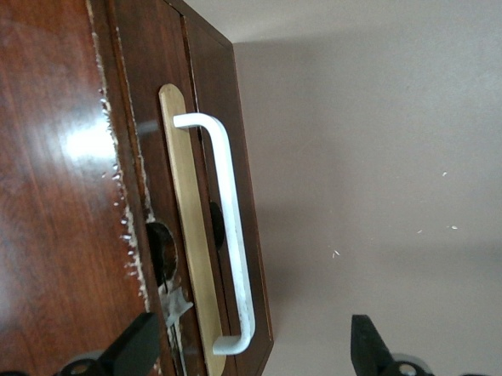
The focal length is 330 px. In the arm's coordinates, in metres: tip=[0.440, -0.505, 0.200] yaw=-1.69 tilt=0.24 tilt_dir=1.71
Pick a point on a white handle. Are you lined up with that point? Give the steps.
White handle: at (227, 344)
Spot straight below the gripper: (308, 236)
Gap right in the picture ~ -0.037 m
Gap up in the picture ~ -0.044 m
Picture right, in the arm's axes = (cos(yaw), sin(yaw)) = (cos(-1.69), sin(-1.69)) = (-0.119, -0.993)
Picture up, in the arm's axes = (-sin(yaw), cos(yaw)) = (0.993, -0.119)
Move = gap right * picture right + gap up * picture up = -0.037 * (-0.119, -0.993) + (-0.044) * (0.993, -0.119) = (-0.039, 0.042) m
Target = tip + move = (0.440, -0.505) + (-0.039, 0.042) = (0.401, -0.463) m
Distance to move = sqrt((-0.039)**2 + 0.042**2) = 0.057 m
Lined up (within 0.02 m)? 0.057 >= 0.02, so no
